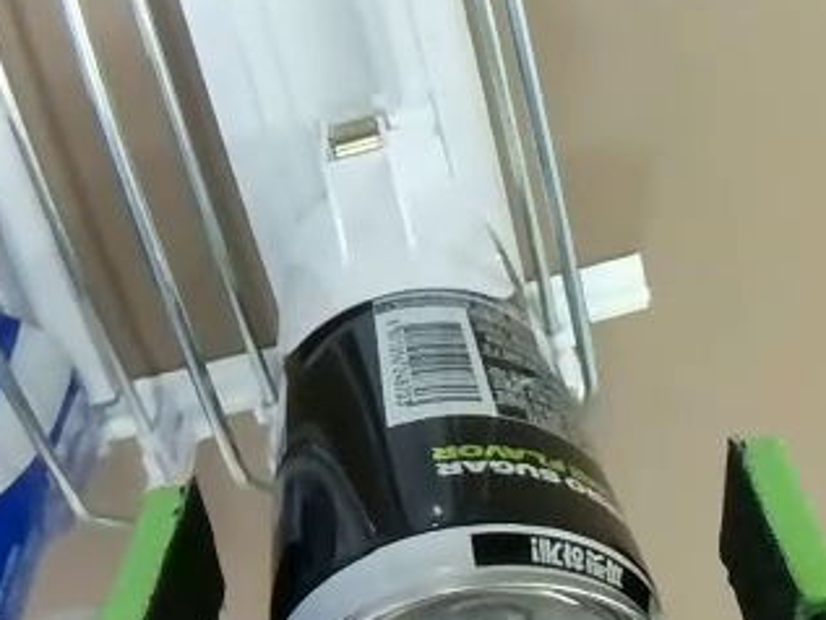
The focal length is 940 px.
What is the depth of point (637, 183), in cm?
25.0
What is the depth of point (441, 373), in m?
0.13
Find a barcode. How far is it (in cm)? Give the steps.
Position in the image: (433, 366)
Edge pixels: (383, 368), (482, 357)
Apparent size = sqrt((482 - 383)^2 + (368 - 357)^2) = 100 px
Physical size: about 1.5 cm
Distance = focal length * physical size / apparent size = 940 * 1.5 / 100 = 14.1 cm
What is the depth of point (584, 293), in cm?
24.8
